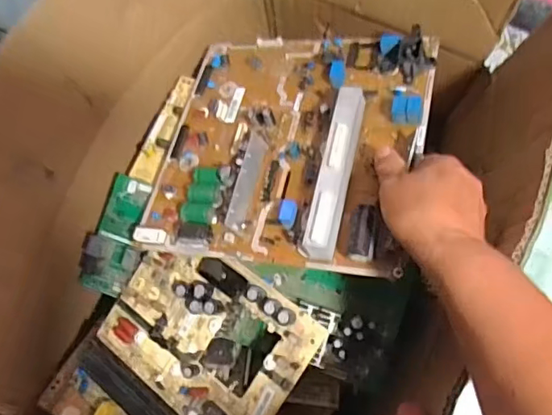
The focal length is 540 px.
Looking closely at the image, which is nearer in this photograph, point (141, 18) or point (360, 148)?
point (360, 148)

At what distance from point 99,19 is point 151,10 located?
0.059 meters

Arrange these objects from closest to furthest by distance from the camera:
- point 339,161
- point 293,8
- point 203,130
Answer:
point 339,161
point 203,130
point 293,8

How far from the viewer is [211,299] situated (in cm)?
46.3

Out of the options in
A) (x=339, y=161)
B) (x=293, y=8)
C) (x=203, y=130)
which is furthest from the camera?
(x=293, y=8)

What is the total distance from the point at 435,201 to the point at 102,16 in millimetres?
347

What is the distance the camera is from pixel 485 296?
0.945 ft

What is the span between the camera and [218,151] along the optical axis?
512 mm

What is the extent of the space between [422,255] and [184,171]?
0.261 metres

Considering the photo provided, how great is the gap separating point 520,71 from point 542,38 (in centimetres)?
4.1

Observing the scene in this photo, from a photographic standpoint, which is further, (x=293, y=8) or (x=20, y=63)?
(x=293, y=8)

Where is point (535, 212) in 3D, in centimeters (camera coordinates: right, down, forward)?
(18.3, 0.4, 37.2)

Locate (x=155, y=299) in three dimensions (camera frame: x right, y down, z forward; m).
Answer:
(-0.109, 0.083, 0.493)

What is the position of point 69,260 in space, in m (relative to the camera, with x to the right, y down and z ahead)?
(-0.211, 0.054, 0.563)

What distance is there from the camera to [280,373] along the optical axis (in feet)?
1.420

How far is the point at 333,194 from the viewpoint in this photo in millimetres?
422

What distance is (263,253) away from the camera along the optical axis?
44.4 cm

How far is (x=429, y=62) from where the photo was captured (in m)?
0.481

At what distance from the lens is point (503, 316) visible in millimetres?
276

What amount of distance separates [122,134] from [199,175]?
17.3 cm

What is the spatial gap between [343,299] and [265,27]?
0.351 meters

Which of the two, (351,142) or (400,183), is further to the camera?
(351,142)

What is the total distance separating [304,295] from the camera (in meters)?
0.488
